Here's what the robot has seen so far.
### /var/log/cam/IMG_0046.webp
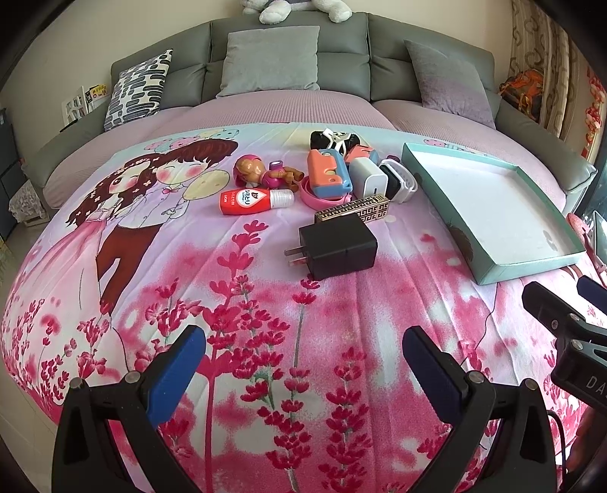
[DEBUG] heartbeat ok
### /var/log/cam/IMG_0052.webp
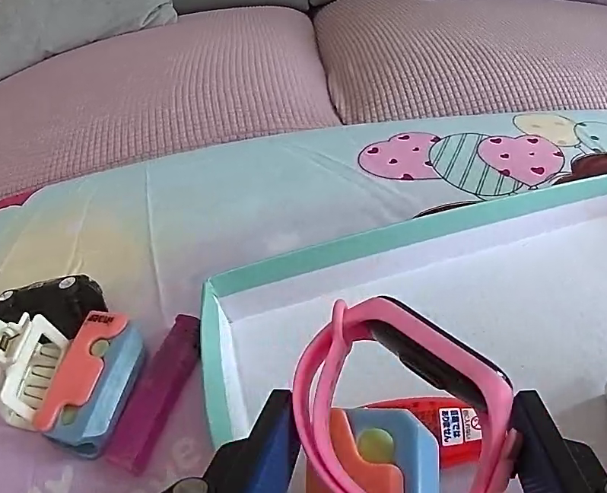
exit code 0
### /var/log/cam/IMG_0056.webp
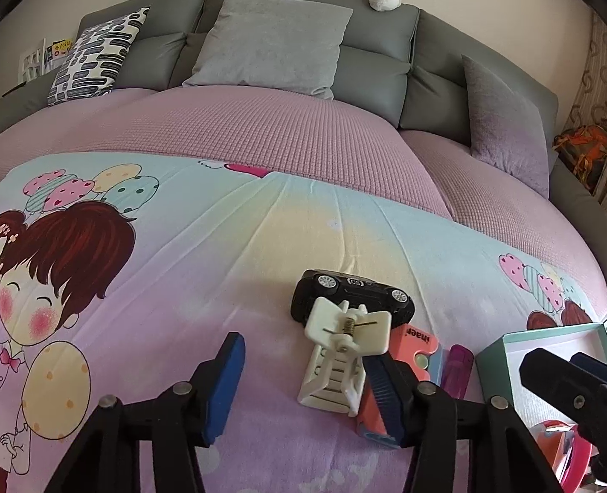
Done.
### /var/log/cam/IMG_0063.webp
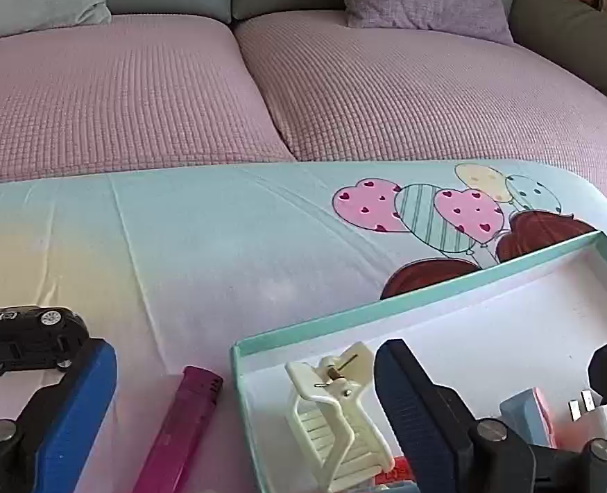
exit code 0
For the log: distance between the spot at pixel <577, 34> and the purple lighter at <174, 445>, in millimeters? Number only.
1095
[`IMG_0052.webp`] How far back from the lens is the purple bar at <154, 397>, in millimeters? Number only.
192
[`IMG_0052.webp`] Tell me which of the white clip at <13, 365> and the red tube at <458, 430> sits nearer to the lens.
red tube
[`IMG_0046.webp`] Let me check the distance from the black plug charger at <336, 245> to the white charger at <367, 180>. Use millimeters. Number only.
92
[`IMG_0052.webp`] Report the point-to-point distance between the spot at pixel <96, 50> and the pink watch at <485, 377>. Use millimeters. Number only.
728
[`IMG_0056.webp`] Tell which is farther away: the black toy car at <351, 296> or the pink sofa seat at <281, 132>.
pink sofa seat
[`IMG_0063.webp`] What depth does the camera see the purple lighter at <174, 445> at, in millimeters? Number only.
166
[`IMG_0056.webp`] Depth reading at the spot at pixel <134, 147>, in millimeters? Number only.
297
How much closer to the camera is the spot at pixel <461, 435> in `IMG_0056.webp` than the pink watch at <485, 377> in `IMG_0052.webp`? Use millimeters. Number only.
44
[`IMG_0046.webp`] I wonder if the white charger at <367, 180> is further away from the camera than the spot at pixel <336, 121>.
No.
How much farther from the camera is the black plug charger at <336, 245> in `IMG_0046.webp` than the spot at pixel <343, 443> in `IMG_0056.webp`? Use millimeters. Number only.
63
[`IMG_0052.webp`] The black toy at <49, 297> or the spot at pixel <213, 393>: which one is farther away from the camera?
black toy at <49, 297>
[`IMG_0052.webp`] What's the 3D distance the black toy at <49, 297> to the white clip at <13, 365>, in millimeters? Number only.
44
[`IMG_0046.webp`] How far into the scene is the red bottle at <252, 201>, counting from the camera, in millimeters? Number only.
220
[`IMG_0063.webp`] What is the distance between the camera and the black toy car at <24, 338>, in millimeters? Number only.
168
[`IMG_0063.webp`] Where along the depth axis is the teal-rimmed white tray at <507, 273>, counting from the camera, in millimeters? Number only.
244
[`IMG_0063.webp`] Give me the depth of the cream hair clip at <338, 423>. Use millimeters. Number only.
147
